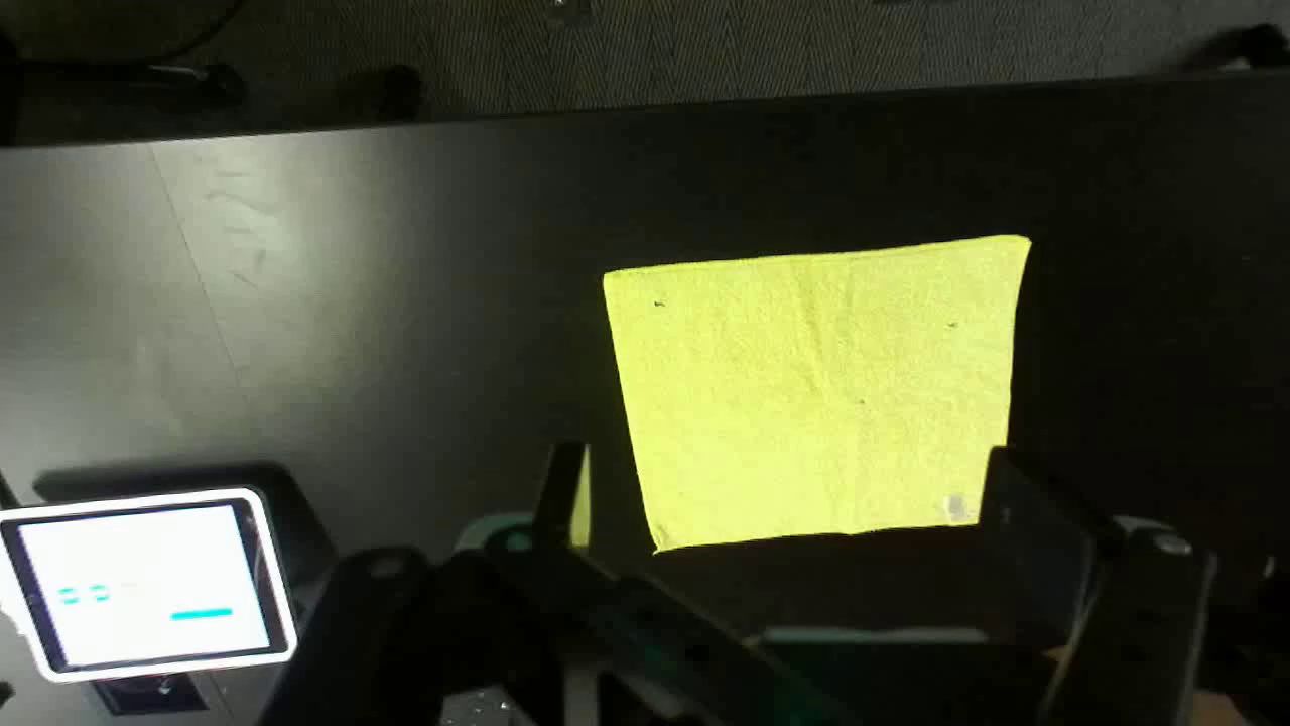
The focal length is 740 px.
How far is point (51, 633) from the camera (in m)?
0.750
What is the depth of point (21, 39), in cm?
129.3
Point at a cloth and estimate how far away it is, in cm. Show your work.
Location: (817, 364)
Edges: (626, 411), (1010, 377)
Size in pixels = sqrt((1010 - 626)^2 + (411 - 377)^2) = 386 px
Actual size: about 35.8 cm
Depth = focal length * actual size / size in pixels = 740 * 35.8 / 386 = 68.6 cm
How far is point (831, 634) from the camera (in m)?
0.853
